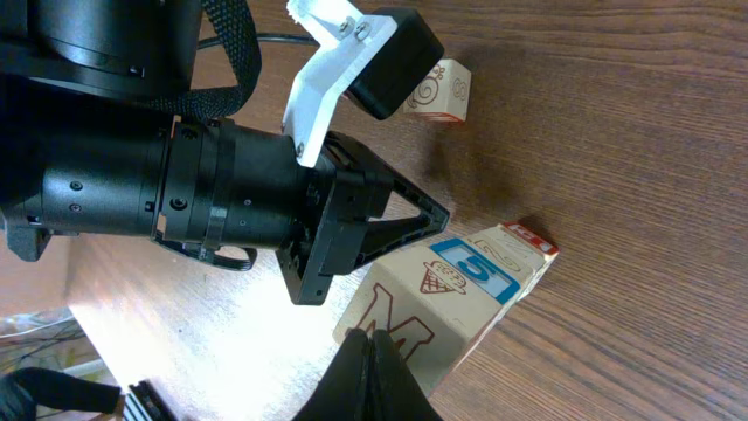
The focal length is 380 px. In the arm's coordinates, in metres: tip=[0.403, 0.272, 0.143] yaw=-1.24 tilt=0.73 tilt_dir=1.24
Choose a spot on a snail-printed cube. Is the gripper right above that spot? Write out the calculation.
Snail-printed cube: pixel (437, 101)
Going straight down, the gripper lands at: (525, 268)
Gap right in the image ≈ -0.042 m
Gap up in the image ≈ 0.097 m
Image right, in the arm's axes = (cos(yaw), sin(yaw)) = (cos(-1.24), sin(-1.24)) = (0.325, -0.946)
Image up, in the arm's axes = (-sin(yaw), cos(yaw)) = (0.946, 0.325)
Move = gap right · image right + gap up · image up = -0.042 · (0.325, -0.946) + 0.097 · (0.946, 0.325) = (0.078, 0.071) m
Goal = tip + move = (0.403, 0.272) + (0.078, 0.071) = (0.481, 0.343) m
Length of the move = √(0.078² + 0.071²) = 0.105 m
Lined up (within 0.02 m)? 0.105 ≥ 0.02, so no
